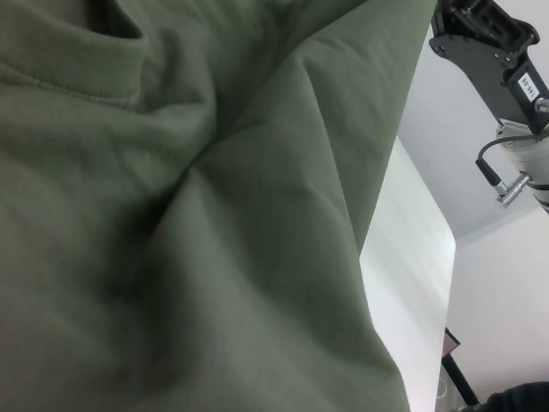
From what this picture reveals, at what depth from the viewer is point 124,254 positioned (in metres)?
0.239

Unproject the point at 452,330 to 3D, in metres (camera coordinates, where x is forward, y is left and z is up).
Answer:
(2.542, -0.655, -0.457)

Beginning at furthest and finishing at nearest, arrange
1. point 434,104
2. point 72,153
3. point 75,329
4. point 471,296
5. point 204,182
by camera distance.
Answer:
point 471,296, point 434,104, point 204,182, point 72,153, point 75,329

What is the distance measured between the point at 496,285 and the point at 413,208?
6.116 ft

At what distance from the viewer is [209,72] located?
0.358m

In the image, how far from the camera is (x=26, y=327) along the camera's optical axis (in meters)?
0.184

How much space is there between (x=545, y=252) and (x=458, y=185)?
5.351ft

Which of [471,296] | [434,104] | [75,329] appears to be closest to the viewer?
[75,329]

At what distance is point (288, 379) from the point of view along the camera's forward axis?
219mm

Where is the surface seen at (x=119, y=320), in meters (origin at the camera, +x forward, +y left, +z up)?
(0.214, 0.048, -0.035)

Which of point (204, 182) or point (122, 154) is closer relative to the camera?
point (122, 154)

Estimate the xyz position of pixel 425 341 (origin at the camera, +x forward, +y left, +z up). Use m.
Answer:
(0.510, -0.112, -0.100)

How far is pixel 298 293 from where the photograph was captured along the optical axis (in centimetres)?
25.3

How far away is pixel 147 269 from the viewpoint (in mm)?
239

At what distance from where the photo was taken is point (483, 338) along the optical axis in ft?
8.290

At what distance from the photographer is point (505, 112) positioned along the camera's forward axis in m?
0.507

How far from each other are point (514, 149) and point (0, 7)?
1.313 ft

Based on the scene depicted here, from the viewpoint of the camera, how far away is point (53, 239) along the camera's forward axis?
212 millimetres

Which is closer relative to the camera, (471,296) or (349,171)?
(349,171)

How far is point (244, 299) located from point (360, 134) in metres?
0.132

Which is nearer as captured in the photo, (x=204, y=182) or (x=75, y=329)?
(x=75, y=329)

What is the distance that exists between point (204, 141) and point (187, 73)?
0.167 feet

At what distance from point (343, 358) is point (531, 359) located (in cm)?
249.4
